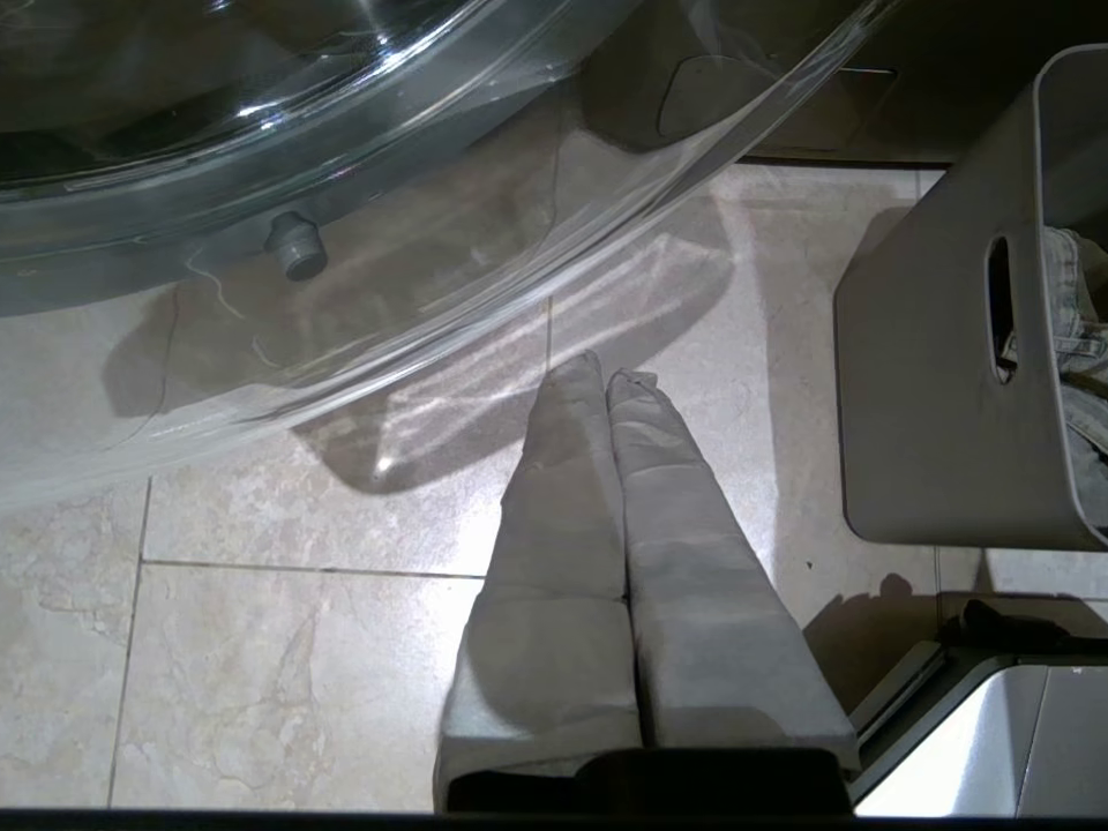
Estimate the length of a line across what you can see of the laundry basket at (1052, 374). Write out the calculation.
True size ≈ 25.3 cm
Edges: (1051, 547), (1056, 55)
Apparent size = √((1056 - 1051)² + (547 - 55)²) = 492 px
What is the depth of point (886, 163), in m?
0.693
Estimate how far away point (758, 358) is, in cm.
66.8
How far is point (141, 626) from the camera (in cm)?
63.2
